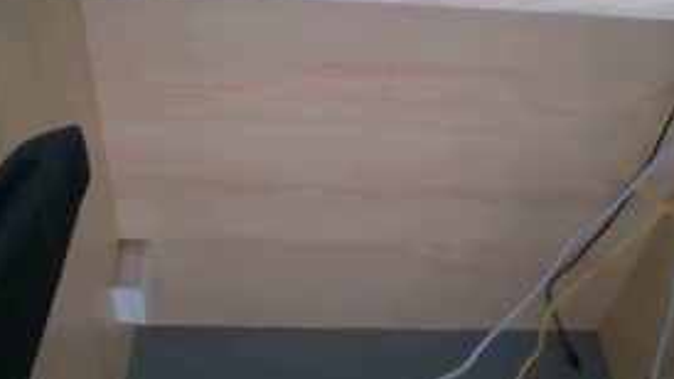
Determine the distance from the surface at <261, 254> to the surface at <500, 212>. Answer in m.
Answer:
It comes to 0.334 m.
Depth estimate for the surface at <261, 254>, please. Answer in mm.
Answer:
Looks like 1140 mm.
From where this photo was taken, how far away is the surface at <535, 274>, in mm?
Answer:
Around 1199 mm.
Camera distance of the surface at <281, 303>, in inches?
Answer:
Maybe 48.3 in.
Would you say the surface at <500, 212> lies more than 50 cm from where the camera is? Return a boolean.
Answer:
True
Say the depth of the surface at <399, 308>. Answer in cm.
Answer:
It's 124.9 cm away.
